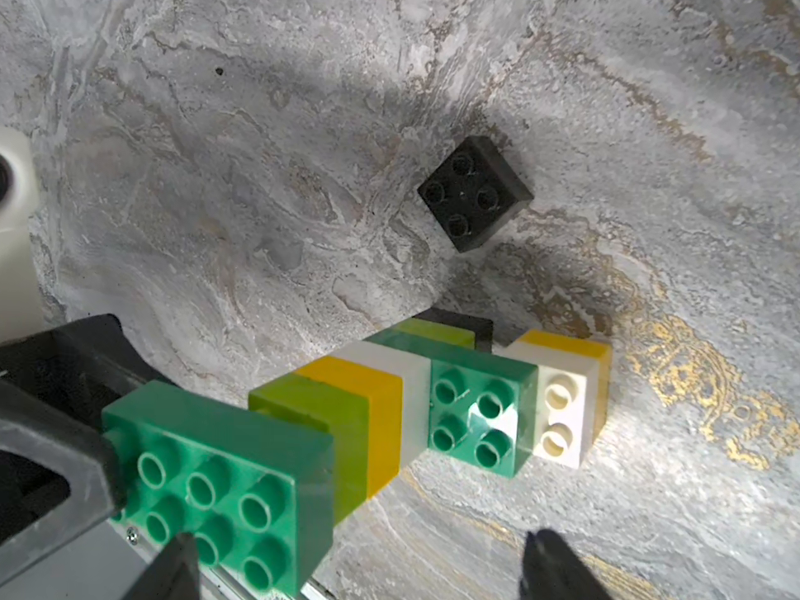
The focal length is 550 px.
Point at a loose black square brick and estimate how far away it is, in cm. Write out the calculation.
Position in the image: (476, 191)
Opposite edges: (436, 221), (508, 165)
Apparent size = sqrt((508 - 436)^2 + (221 - 165)^2) = 91 px
Real size ≈ 3.5 cm
Depth = focal length * real size / apparent size = 550 * 3.5 / 91 = 21.2 cm
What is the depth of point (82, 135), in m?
0.406
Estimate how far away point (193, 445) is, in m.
0.139
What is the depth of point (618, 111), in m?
0.204
